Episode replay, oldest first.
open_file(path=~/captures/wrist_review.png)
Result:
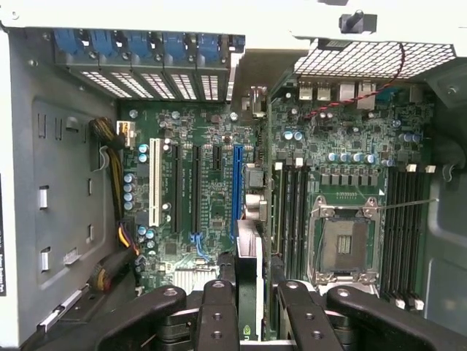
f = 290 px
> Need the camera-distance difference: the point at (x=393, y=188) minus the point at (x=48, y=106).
128 millimetres.
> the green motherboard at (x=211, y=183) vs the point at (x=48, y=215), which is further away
The green motherboard at (x=211, y=183).
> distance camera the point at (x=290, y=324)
83 millimetres.
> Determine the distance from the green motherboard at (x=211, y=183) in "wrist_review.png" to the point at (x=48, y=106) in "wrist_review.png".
158 millimetres.
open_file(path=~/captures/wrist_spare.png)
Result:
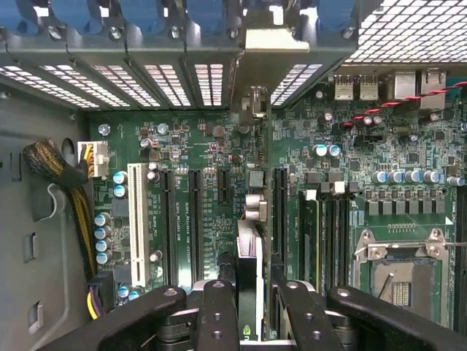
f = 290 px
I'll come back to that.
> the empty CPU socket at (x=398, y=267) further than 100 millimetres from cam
Yes.
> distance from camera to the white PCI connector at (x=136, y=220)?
198 millimetres.
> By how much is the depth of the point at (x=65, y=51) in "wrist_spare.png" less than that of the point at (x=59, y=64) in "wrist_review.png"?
80 millimetres.
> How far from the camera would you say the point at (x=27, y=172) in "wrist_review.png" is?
157 millimetres.
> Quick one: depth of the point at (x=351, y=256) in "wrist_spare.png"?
218 millimetres.
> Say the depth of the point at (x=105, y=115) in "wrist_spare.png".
204 millimetres.
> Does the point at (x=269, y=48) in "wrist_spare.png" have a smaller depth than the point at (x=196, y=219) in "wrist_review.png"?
Yes.
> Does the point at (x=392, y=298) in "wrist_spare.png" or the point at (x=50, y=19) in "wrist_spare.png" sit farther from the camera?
The point at (x=392, y=298) in "wrist_spare.png".
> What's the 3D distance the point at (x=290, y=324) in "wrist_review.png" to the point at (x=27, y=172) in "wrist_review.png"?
157 millimetres.
